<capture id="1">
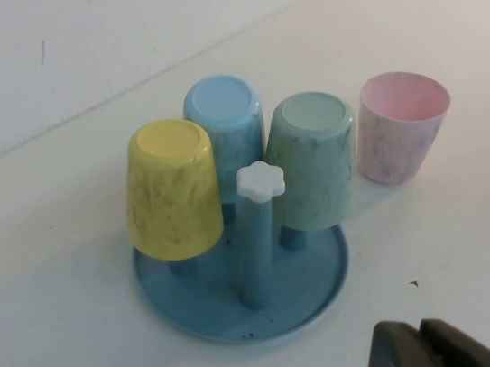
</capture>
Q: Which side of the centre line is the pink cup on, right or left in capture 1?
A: right
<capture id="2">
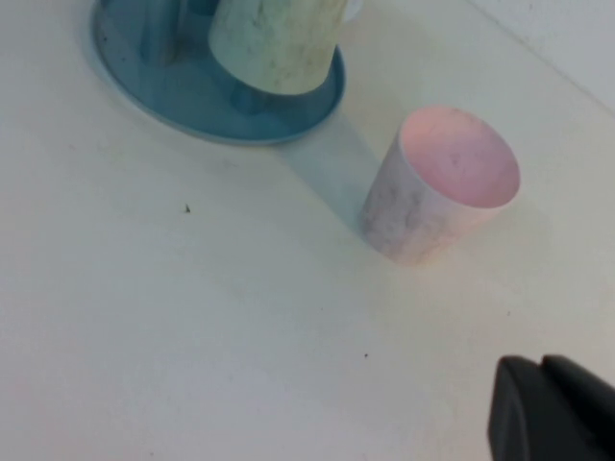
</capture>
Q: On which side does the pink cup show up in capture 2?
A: right
